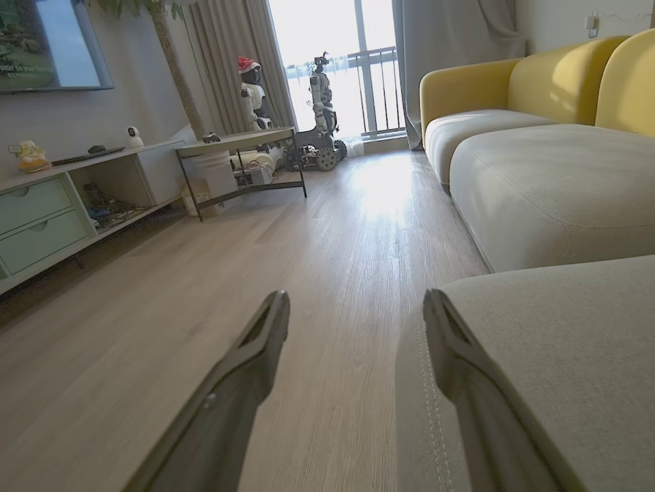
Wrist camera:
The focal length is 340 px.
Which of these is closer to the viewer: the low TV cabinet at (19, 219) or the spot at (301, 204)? low TV cabinet at (19, 219)
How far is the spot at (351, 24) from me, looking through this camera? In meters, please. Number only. 3.51
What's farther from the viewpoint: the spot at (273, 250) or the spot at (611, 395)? spot at (273, 250)
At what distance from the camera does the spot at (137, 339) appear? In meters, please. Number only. 1.11
